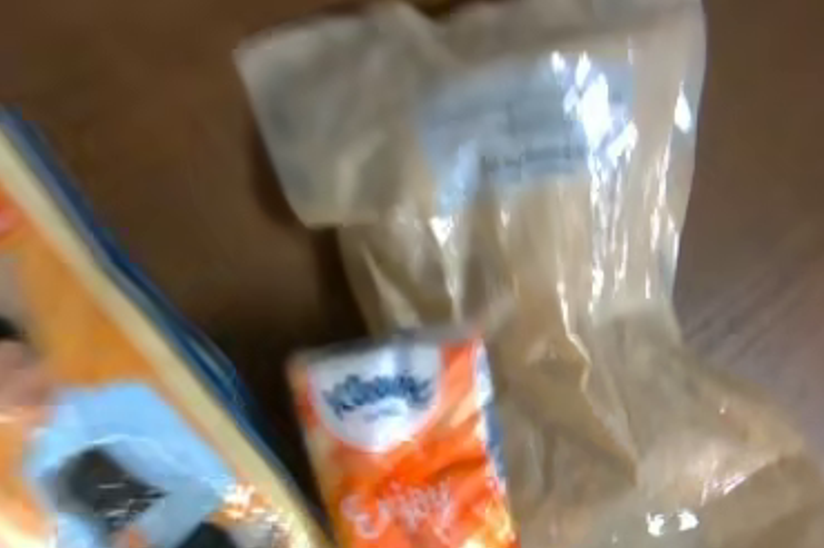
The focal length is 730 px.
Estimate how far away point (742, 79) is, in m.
0.282
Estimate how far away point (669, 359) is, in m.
0.250
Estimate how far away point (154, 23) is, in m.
0.203
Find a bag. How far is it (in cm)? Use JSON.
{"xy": [479, 134], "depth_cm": 19.7}
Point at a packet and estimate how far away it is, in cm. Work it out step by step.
Position in the image: (390, 397)
Edge pixels: (322, 491), (499, 458)
Size in pixels = √((499 − 322)² + (491 − 458)²) = 180 px
True size ≈ 4.9 cm
Distance = focal length × true size / size in pixels = 730 × 4.9 / 180 = 19.9 cm
